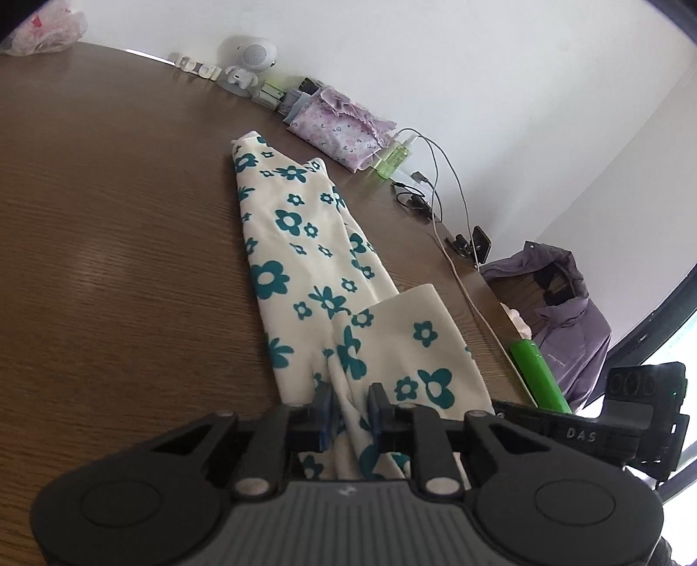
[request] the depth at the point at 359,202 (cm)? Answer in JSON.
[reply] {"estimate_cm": 45.9}
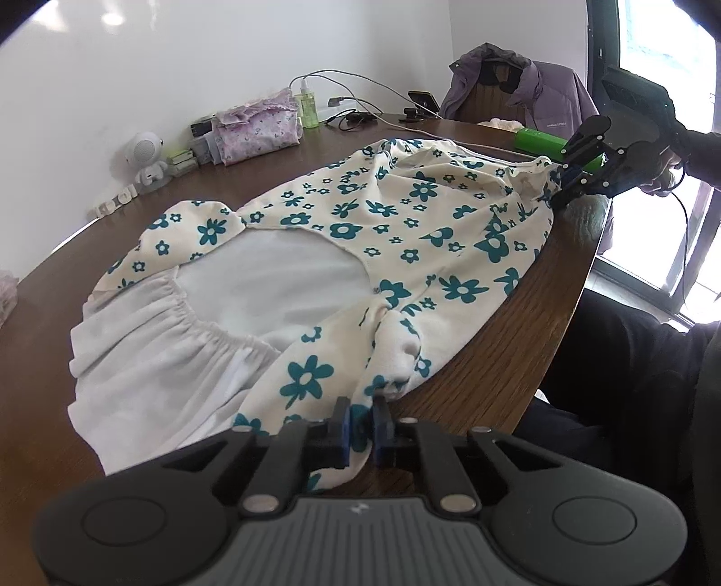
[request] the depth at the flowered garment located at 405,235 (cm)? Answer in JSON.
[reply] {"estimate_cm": 28.2}
